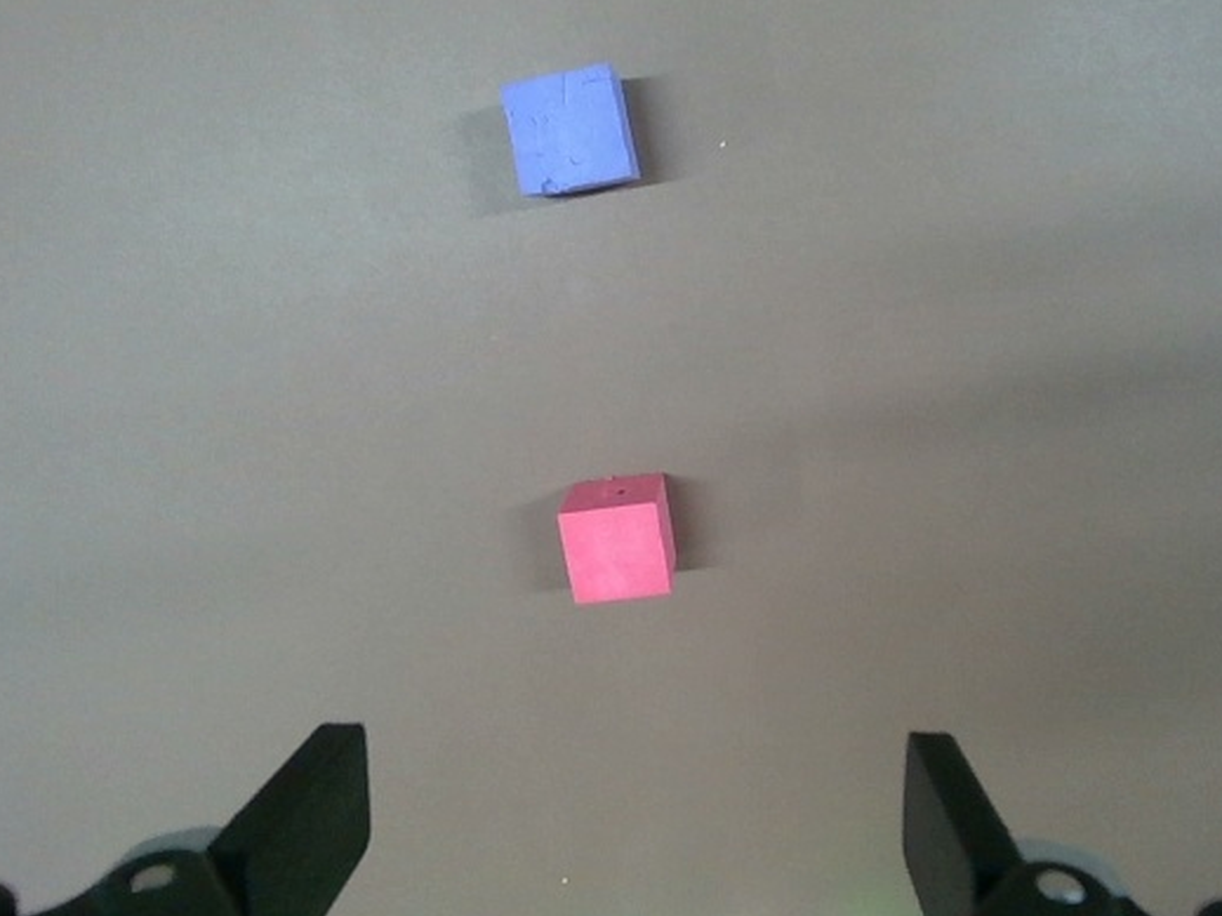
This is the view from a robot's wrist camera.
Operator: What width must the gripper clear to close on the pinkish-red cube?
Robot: 6.5 centimetres
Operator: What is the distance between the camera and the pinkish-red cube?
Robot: 54.4 centimetres
